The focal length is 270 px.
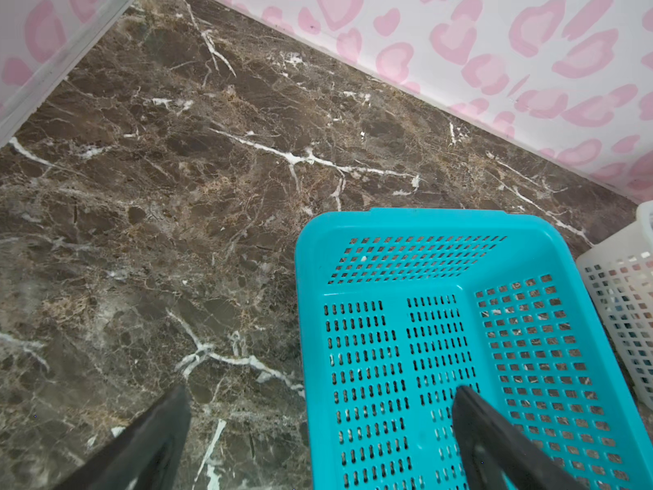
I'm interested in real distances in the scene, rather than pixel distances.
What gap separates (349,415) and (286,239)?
174 mm

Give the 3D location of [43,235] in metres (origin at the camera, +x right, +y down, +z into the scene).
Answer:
(-0.250, -0.008, 0.234)

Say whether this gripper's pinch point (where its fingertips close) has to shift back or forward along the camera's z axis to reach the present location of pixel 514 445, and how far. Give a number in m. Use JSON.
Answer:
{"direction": "back", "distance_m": 0.026}

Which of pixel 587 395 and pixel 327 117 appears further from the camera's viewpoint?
pixel 327 117

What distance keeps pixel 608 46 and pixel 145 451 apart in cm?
60.5

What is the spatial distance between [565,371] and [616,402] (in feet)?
0.119

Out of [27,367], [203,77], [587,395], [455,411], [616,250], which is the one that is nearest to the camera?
[455,411]

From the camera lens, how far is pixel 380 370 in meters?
0.281

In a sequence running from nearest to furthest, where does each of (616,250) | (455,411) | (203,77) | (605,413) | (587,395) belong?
1. (455,411)
2. (605,413)
3. (587,395)
4. (203,77)
5. (616,250)

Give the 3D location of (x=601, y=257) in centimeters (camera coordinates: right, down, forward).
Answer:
(36.9, 1.6, 38.2)

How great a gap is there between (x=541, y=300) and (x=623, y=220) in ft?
1.285

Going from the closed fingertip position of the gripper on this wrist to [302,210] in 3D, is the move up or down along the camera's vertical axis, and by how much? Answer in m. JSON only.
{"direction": "up", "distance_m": 0.088}

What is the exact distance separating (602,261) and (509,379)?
0.223 metres

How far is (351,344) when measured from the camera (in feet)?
0.923

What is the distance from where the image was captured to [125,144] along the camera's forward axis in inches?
11.08

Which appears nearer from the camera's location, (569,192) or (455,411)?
(455,411)

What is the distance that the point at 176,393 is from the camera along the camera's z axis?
0.088 m

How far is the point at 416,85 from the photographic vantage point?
0.472 meters

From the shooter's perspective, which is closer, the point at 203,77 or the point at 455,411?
the point at 455,411

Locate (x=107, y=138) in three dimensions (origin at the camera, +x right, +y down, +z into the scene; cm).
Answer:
(-22.8, -10.4, 27.8)

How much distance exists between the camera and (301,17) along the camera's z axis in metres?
0.421

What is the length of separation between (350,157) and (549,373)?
304 millimetres

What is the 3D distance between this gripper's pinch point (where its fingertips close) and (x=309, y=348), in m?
0.072

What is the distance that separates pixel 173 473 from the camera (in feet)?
0.272

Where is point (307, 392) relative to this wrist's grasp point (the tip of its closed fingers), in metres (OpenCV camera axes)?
(-0.007, 0.028, 0.063)

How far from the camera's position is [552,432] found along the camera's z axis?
271 millimetres

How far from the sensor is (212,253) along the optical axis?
272mm
